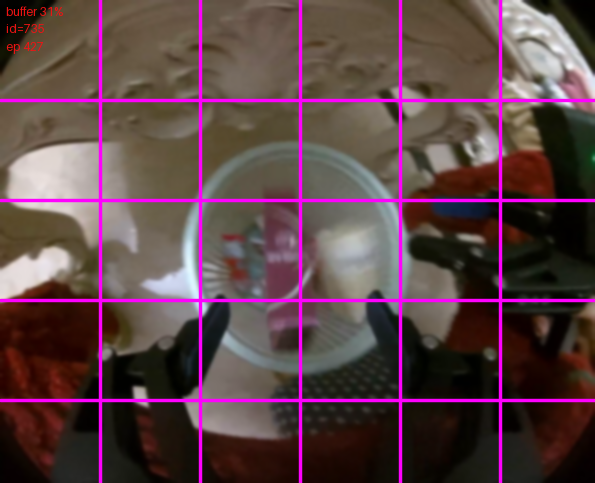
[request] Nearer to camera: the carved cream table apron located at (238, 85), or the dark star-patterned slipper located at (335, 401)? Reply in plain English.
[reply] Looking at the carved cream table apron located at (238, 85) and the dark star-patterned slipper located at (335, 401), what sits nearer the lens is the carved cream table apron.
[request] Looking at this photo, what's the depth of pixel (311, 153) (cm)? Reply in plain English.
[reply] The camera's distance to pixel (311, 153) comes out to 26 cm.
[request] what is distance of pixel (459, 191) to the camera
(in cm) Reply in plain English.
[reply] Looking through the camera, pixel (459, 191) is about 33 cm away.
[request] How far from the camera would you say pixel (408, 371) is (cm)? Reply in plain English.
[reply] The camera is separated from pixel (408, 371) by 6 cm.
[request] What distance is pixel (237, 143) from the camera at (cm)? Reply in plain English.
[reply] Along the camera's viewing axis, pixel (237, 143) is 47 cm out.
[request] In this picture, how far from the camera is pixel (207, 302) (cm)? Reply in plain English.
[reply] Looking through the camera, pixel (207, 302) is about 19 cm away.
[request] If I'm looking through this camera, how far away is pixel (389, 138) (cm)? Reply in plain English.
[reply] In this image, the depth of pixel (389, 138) is roughly 41 cm.
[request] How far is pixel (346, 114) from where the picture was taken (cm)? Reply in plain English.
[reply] By my estimate, pixel (346, 114) is 58 cm from the camera.
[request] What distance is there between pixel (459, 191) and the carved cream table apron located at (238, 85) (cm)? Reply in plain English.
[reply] Between pixel (459, 191) and the carved cream table apron located at (238, 85), the distance is 39 cm.
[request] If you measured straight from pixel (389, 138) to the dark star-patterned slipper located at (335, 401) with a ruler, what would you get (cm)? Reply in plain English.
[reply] A string stretched from pixel (389, 138) to the dark star-patterned slipper located at (335, 401) would measure 46 cm.
